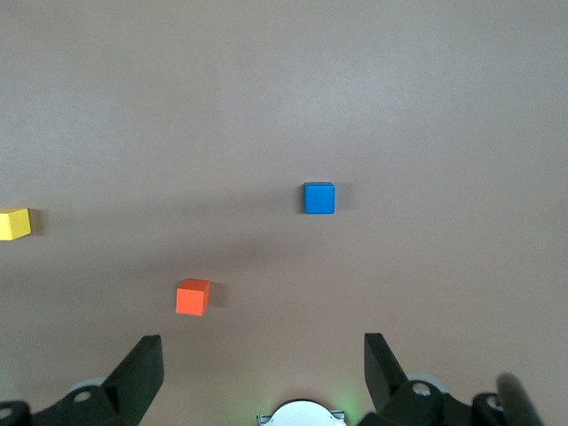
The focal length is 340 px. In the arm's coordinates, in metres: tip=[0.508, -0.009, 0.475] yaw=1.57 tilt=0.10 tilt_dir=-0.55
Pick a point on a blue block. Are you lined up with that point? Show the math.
Blue block: at (320, 193)
Going straight down, the gripper lands at: (290, 195)
Gap right in the image: about 0.052 m
Gap up in the image: about 0.010 m
Image right, in the arm's axes = (cos(yaw), sin(yaw)) = (cos(1.57), sin(1.57)) = (0.001, 1.000)
Image up, in the arm's axes = (-sin(yaw), cos(yaw)) = (-1.000, 0.001)
Move = gap right * image right + gap up * image up = 0.052 * (0.001, 1.000) + 0.010 * (-1.000, 0.001) = (-0.010, 0.052) m
Goal = tip + move = (0.508, -0.009) + (-0.010, 0.052) = (0.498, 0.043) m
Length of the move = sqrt((-0.010)^2 + 0.052^2) = 0.053 m
Lined up (within 0.02 m)? 0.053 >= 0.02, so no
